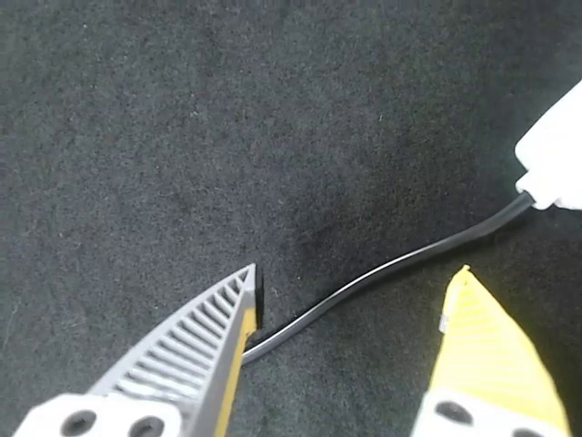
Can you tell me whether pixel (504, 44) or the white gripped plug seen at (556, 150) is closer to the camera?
The white gripped plug seen at (556, 150)
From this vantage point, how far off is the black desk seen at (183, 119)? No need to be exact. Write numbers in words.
Sixteen centimetres
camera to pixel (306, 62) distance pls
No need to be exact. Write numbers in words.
Fifteen centimetres
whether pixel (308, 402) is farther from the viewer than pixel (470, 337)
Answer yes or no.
Yes
